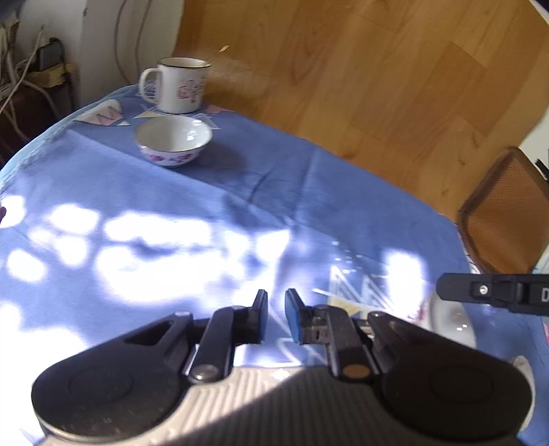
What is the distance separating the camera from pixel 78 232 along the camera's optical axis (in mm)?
165

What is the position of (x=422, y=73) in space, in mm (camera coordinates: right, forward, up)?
(251, 332, 286)

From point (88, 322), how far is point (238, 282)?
0.391 ft

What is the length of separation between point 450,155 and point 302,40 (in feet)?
1.190

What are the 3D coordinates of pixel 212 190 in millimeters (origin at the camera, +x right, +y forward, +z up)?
(-67, 243, 43)

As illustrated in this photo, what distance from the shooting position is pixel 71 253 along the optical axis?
0.153 m

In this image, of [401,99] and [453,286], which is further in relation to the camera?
[401,99]

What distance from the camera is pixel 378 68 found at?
35.4 cm

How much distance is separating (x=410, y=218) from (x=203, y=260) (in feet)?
1.024

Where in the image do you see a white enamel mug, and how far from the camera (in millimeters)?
(178,86), 322 millimeters

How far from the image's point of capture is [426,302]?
0.247 metres

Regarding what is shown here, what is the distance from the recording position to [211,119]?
351mm

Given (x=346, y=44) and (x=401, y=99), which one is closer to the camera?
(x=346, y=44)

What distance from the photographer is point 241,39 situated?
1.214ft

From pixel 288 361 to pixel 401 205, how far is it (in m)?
0.312

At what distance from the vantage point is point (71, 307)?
13.0 cm

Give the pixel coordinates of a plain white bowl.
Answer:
(453, 323)

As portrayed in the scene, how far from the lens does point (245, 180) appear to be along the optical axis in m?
0.273

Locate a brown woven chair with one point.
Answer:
(504,213)

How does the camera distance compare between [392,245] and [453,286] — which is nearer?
[453,286]
